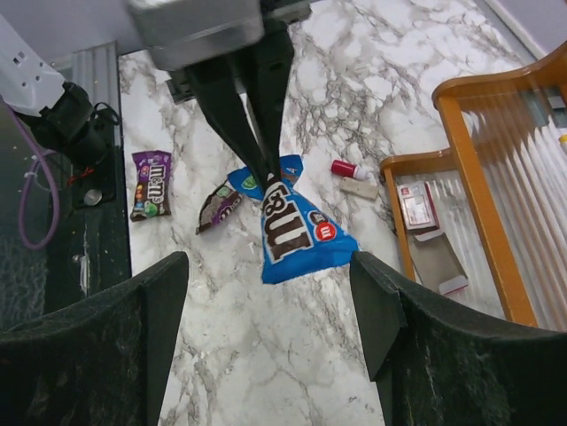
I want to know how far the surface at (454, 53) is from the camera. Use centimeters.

~61.1 centimeters

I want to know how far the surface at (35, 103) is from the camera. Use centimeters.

~43.4 centimeters

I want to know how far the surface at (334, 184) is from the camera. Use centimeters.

~52.2 centimeters

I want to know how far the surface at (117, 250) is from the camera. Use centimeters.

~51.3 centimeters

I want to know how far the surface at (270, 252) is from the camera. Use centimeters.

~21.0 centimeters

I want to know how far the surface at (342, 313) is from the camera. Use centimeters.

~44.0 centimeters

